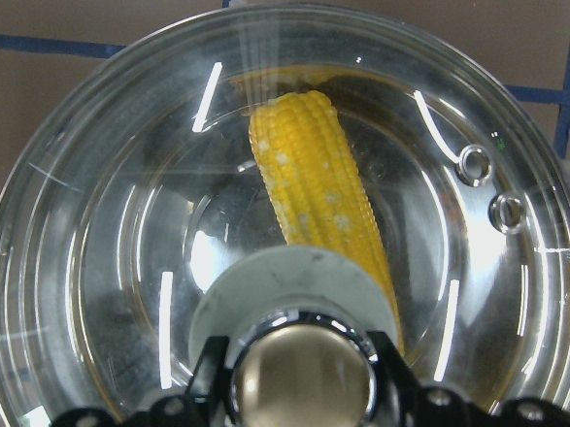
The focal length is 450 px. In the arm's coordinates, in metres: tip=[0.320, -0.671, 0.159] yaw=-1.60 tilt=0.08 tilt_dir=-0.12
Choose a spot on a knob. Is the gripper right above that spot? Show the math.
Knob: pixel (304, 388)
Spot straight below the gripper: (294, 356)
Offset right in the picture ≈ 0.000 m
Offset up in the picture ≈ 0.006 m (measured in the arm's xy plane; from this camera angle, the point appears below the landing spot)
Picture right, in the arm's axes = (cos(yaw), sin(yaw)) = (cos(-1.60), sin(-1.60)) = (-0.029, -1.000)
Picture up, in the arm's axes = (-sin(yaw), cos(yaw)) = (1.000, -0.029)
Move = offset right * picture right + offset up * picture up = 0.000 * (-0.029, -1.000) + 0.006 * (1.000, -0.029) = (0.006, 0.000) m
New position = tip + move = (0.320, -0.671) + (0.006, 0.000) = (0.326, -0.671) m
Distance to move = sqrt(0.006^2 + 0.000^2) = 0.006 m
Lined up (within 0.02 m)? 0.006 < 0.02, so yes
